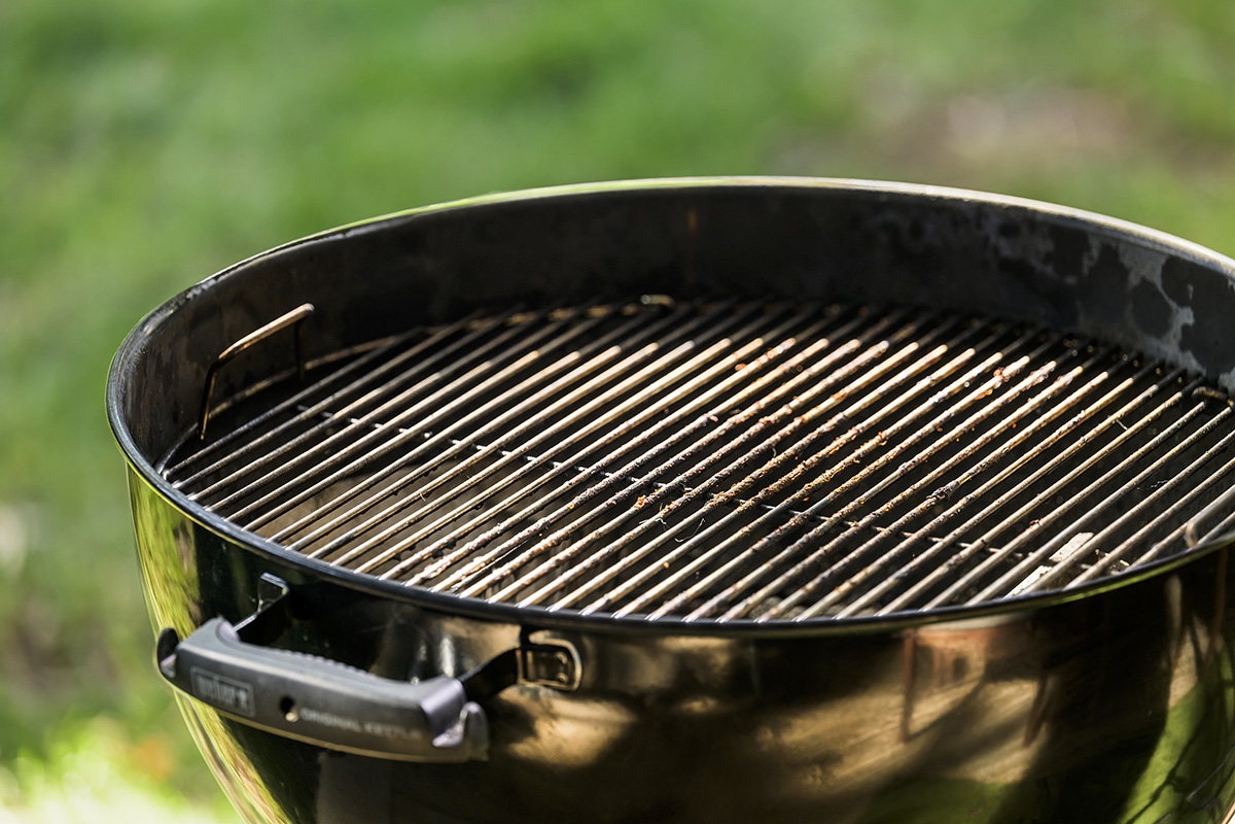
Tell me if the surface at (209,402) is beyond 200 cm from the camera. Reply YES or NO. NO
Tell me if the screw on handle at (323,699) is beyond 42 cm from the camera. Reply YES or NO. YES
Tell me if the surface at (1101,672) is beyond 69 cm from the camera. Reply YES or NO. YES
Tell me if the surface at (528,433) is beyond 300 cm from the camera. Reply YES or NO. NO
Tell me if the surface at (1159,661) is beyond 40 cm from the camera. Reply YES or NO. YES
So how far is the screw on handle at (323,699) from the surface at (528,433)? Roughly 37.9 cm
